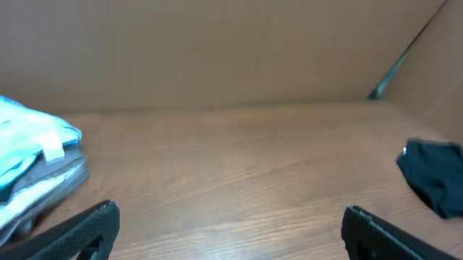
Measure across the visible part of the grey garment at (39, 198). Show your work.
Real size ≈ 5.6 cm
Endpoints: (24, 181), (48, 208)
Apparent size = √((48 − 24)² + (208 − 181)²) = 36 px
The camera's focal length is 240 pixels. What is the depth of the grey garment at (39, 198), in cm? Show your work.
Distance from the camera = focal length × real size ÷ apparent size = 240 × 5.6 ÷ 36 = 37.3 cm
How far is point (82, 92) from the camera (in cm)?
56.1
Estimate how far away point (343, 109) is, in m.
0.88
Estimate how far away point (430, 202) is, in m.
0.56
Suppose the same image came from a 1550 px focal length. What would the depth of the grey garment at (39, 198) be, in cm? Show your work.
Distance from the camera = focal length × real size ÷ apparent size = 1550 × 5.6 ÷ 36 = 241.1 cm
